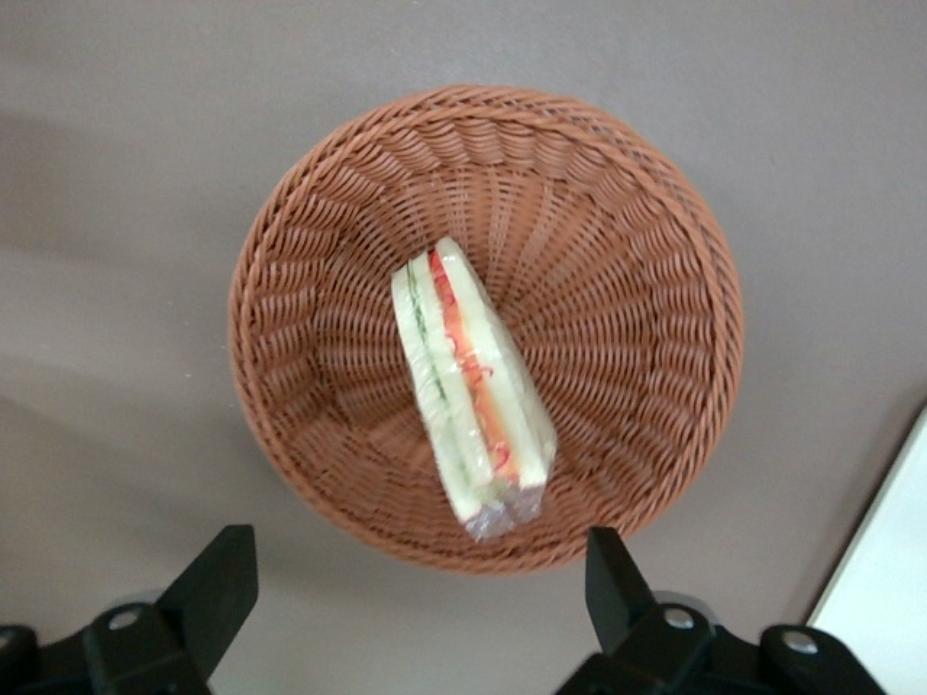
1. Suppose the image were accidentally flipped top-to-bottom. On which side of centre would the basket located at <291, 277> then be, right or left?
left
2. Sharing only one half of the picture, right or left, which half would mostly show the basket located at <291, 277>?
left
